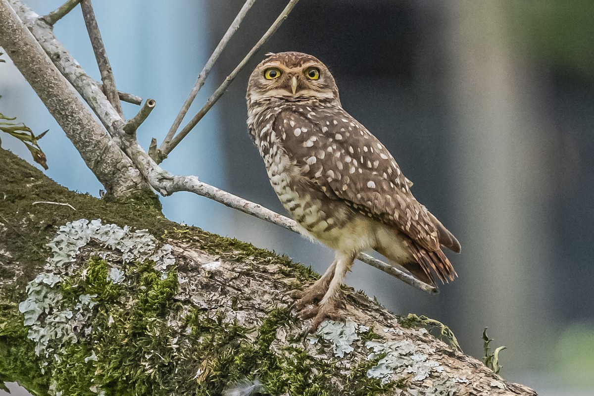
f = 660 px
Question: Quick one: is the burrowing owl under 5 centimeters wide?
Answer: No

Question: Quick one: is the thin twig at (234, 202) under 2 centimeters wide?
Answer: Yes

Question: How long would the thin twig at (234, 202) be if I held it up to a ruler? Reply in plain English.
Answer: around 26.9 centimeters

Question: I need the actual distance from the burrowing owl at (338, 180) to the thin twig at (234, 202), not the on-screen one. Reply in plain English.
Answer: 7.9 centimeters

